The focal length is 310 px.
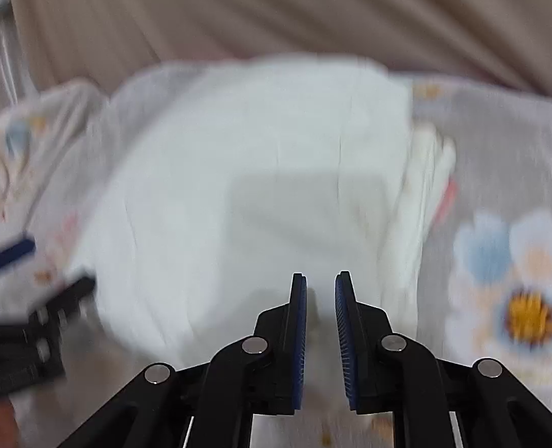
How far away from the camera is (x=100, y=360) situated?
0.220 metres

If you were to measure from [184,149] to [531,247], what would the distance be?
0.891 ft

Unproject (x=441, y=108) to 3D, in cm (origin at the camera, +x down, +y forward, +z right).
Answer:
(-12.8, 30.2, 18.1)

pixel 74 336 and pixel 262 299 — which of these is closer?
pixel 262 299

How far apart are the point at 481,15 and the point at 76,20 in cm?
74.5

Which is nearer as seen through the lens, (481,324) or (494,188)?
(481,324)

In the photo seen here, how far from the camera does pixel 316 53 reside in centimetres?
42.1

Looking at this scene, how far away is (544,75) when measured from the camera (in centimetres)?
27.4

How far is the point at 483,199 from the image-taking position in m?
0.229

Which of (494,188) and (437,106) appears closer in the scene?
(494,188)

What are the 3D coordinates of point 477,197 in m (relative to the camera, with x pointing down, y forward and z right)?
(-0.021, 0.232, 0.171)

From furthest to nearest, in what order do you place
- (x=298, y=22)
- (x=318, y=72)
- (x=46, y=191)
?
1. (x=46, y=191)
2. (x=298, y=22)
3. (x=318, y=72)

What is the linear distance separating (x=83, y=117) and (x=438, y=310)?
719mm

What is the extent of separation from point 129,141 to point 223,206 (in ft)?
1.166

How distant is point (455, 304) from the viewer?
192mm

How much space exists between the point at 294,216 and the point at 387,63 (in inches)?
13.51

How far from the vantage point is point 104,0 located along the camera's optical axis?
1.439ft

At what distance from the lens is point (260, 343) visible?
77mm

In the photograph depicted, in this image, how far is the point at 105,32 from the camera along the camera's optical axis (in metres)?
0.509

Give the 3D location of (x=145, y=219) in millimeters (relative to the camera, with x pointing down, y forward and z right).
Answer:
(-2, 182, -80)

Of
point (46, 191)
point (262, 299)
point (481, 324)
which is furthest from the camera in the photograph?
point (46, 191)

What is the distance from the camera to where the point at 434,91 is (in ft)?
1.078

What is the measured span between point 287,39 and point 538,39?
358 millimetres
